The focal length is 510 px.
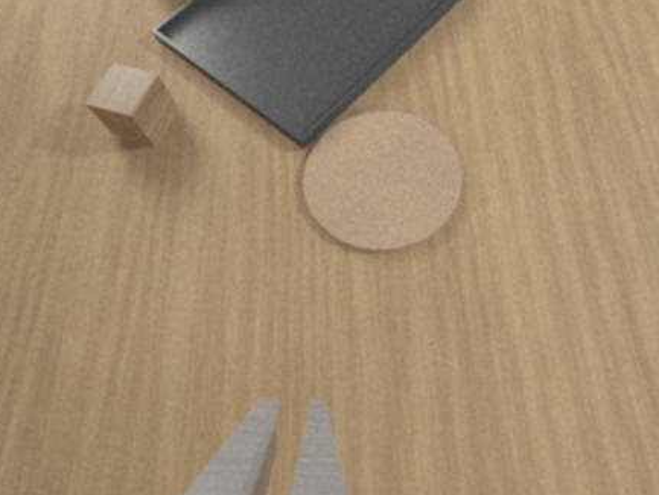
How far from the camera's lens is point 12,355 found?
0.984 feet

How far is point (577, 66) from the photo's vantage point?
0.322 metres

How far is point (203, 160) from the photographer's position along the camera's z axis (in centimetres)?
33.4

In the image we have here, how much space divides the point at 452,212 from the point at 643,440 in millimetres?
146

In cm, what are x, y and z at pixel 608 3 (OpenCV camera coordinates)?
(19.6, -17.2, 33.9)

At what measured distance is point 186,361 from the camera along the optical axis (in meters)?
0.284

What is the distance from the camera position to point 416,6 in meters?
0.357

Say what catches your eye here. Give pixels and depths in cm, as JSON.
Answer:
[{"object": "coaster", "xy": [382, 182], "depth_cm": 30.5}, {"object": "block", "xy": [133, 104], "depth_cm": 31.5}, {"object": "tray", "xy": [311, 20], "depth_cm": 36.5}]

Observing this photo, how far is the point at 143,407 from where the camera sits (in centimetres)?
27.8

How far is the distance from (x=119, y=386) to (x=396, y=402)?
0.149 m

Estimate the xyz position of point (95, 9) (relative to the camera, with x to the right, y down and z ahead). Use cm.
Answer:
(-18.7, -19.0, 40.4)

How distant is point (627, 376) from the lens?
24.9cm

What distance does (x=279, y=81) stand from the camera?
1.139ft
